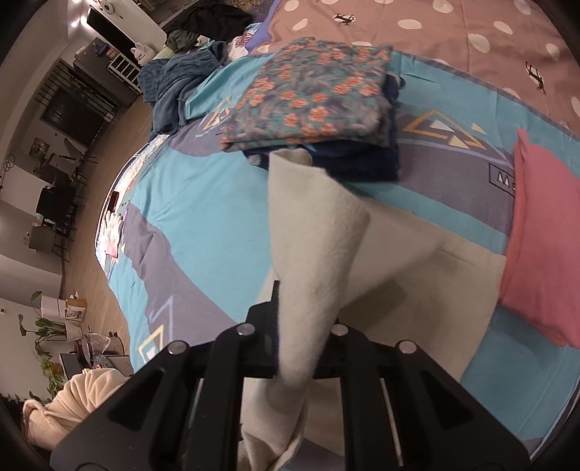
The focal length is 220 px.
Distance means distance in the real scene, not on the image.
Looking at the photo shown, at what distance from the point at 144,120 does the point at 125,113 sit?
68.26 inches

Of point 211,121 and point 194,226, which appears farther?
point 211,121

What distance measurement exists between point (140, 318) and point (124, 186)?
0.606 metres

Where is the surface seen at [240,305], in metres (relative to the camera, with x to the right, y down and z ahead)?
(-0.065, 0.101, 0.282)

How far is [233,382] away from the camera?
51 millimetres

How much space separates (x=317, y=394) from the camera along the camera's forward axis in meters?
0.205

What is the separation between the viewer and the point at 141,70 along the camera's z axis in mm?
741

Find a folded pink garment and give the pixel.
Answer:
(544,235)

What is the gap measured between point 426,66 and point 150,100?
1170mm

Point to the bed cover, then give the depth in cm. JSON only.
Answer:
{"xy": [203, 203], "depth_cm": 38.0}

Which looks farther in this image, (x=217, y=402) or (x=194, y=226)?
(x=194, y=226)

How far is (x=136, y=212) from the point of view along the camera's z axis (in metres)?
0.638

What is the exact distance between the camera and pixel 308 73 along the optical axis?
0.234 m

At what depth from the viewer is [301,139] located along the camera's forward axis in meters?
0.230

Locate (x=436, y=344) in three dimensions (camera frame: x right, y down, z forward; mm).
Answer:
(156, 121, 175)

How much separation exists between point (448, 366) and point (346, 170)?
0.844ft

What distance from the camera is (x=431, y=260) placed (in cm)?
20.6

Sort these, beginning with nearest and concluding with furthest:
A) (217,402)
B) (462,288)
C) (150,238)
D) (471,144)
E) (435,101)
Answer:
(217,402) → (462,288) → (471,144) → (435,101) → (150,238)

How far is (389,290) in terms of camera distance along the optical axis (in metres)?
0.215
